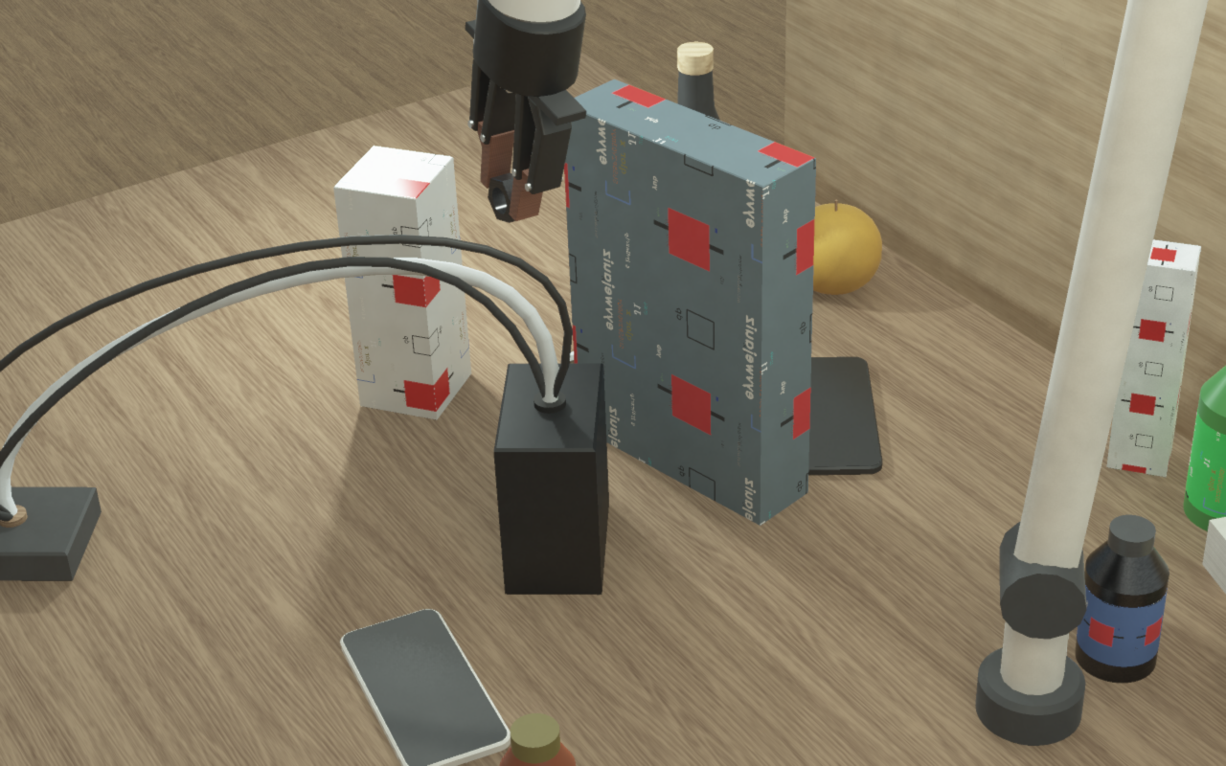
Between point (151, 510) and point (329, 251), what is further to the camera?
point (329, 251)

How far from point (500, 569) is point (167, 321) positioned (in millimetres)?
321

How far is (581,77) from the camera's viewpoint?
223.9 centimetres

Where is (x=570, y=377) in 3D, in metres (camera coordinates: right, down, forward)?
(-0.031, -0.004, 1.504)

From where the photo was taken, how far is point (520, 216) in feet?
3.957

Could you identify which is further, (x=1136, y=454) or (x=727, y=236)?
(x=1136, y=454)

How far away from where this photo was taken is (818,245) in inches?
70.66

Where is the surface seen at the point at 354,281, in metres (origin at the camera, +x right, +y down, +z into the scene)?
(-0.207, -0.081, 1.646)

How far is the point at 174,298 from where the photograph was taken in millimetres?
1874

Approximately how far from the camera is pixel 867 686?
1.410 m

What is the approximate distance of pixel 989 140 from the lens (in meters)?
2.194

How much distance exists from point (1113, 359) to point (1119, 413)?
39.3 centimetres

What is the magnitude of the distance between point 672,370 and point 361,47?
314.8 centimetres

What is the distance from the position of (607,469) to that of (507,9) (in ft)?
1.761

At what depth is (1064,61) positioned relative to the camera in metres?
2.053

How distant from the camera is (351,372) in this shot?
1761 millimetres

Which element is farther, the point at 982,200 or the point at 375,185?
the point at 982,200
